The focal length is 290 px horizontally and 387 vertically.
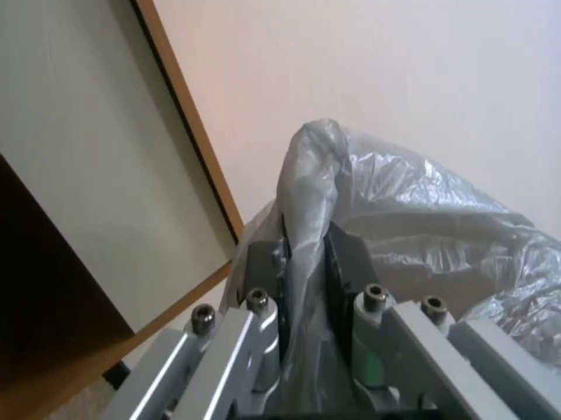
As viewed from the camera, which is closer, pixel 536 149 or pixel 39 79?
pixel 39 79

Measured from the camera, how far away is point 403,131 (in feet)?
1.644

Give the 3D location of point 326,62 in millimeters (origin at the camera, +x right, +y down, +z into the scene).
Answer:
(70, -172, 431)

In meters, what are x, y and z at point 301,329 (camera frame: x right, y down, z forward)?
(0.008, 0.034, 0.111)

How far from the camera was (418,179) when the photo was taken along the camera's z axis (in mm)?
160

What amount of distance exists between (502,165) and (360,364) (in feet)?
2.196

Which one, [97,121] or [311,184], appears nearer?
[311,184]

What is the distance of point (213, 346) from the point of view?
7.8 centimetres

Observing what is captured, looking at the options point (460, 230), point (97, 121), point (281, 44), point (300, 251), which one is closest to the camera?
point (300, 251)

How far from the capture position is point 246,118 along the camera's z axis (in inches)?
16.60

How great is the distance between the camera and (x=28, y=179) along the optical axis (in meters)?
0.200

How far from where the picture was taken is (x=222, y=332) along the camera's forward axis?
8.2 cm

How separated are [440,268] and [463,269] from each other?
0.014m

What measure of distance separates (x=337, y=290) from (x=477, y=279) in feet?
0.330

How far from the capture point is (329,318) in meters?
0.111

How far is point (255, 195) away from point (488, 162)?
0.477 metres

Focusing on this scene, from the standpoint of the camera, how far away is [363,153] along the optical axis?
0.151m

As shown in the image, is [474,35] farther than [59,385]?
Yes

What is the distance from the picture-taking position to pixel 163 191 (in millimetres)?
234

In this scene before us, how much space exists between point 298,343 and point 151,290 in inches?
7.94

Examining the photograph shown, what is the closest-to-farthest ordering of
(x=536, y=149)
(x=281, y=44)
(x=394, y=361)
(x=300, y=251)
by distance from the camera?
(x=394, y=361) < (x=300, y=251) < (x=281, y=44) < (x=536, y=149)

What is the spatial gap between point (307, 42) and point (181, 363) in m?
0.402

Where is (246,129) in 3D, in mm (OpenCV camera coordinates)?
(-51, -94, 426)
